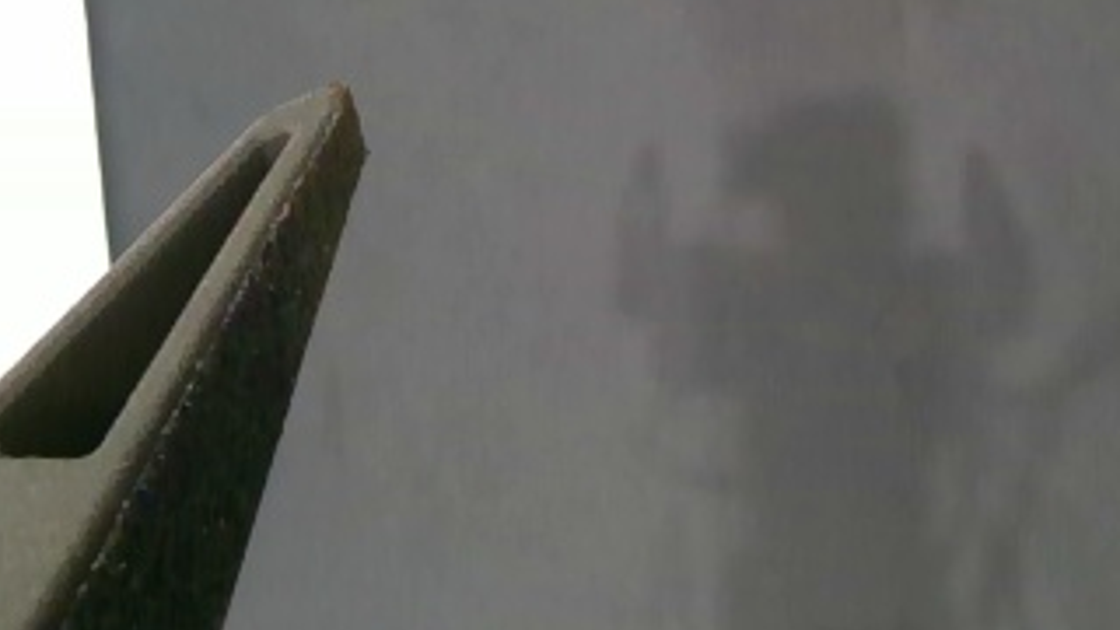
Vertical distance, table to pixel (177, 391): 30.0 cm.
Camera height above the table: 37.4 cm.
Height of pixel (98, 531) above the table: 31.1 cm.
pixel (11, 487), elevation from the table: 30.9 cm.
